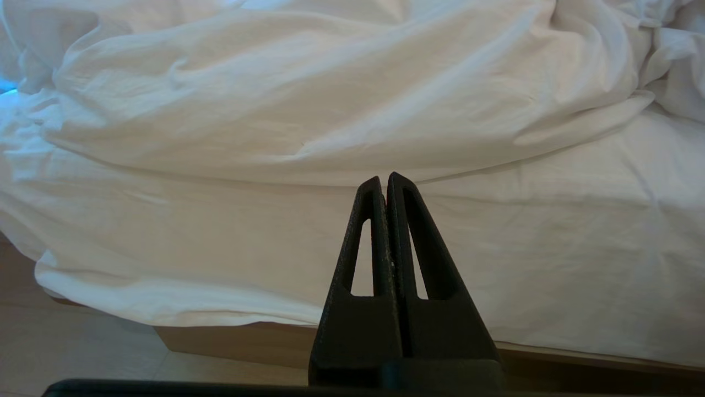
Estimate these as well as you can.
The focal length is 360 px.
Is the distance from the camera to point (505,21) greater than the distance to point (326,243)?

no

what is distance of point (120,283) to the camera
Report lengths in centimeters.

55.8 cm

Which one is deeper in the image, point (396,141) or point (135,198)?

point (135,198)

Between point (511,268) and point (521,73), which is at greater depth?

point (511,268)

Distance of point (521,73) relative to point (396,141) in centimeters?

13.0 cm

